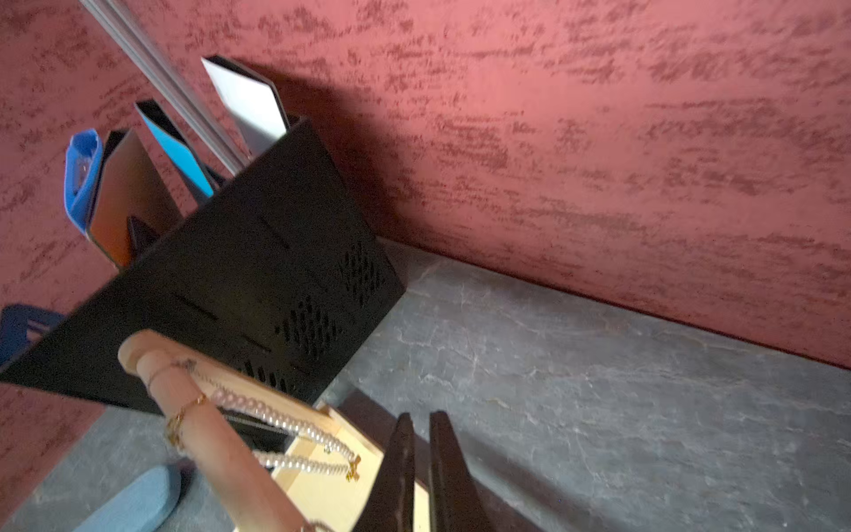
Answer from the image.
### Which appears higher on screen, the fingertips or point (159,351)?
point (159,351)

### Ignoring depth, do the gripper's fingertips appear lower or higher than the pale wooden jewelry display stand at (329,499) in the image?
higher

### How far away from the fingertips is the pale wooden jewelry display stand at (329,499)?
324 mm

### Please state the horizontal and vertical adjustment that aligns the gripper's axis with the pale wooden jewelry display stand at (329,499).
102 mm left, 282 mm down

